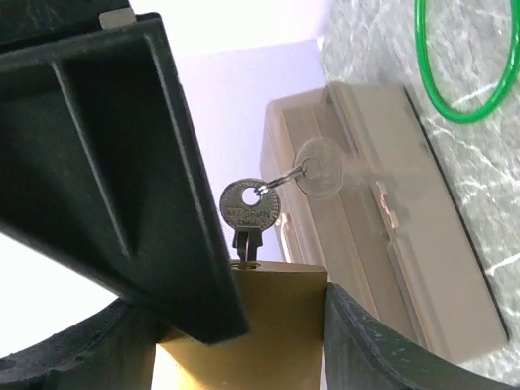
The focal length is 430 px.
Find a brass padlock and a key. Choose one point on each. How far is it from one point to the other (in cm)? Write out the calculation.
Brass padlock: pixel (263, 366), depth ≈ 14.2 cm
Key: pixel (248, 218), depth ≈ 14.4 cm
Gap in the image plane ≈ 4.9 cm
Depth gap = 14.4 − 14.2 = 0.2 cm
Distance = √(gap in the image plane² + depth gap²) = √(4.9² + 0.2²) = 4.9 cm
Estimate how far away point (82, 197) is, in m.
0.106
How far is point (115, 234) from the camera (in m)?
0.108
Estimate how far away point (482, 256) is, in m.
0.537
